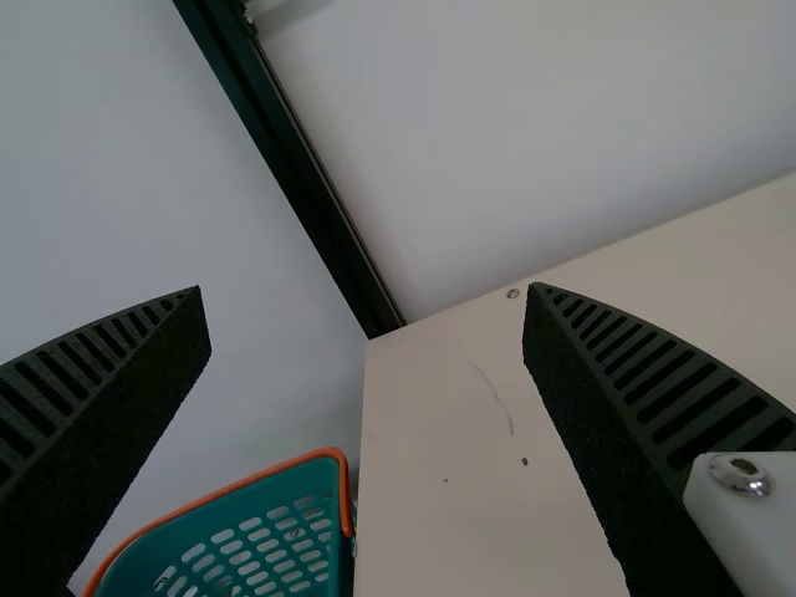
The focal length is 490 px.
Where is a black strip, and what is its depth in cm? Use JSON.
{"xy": [217, 24], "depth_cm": 41.4}
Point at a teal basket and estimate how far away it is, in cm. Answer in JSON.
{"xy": [269, 540], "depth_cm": 54.0}
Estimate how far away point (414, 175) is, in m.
0.51
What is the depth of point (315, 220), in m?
0.49
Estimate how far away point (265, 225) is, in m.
0.53
